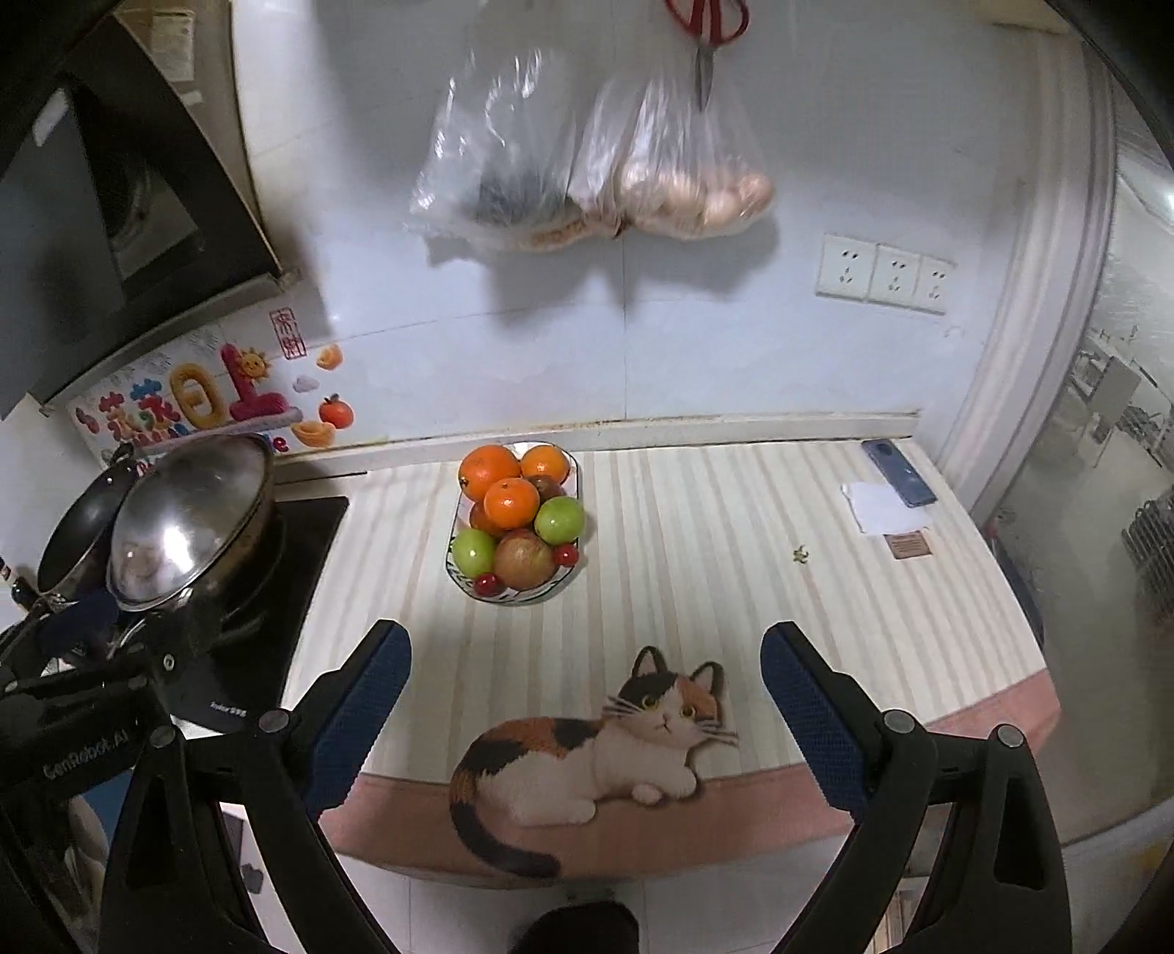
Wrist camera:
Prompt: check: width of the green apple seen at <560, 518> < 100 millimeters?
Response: yep

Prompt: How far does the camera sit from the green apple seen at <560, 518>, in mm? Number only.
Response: 503

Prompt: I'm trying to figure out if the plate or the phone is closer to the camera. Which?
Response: plate

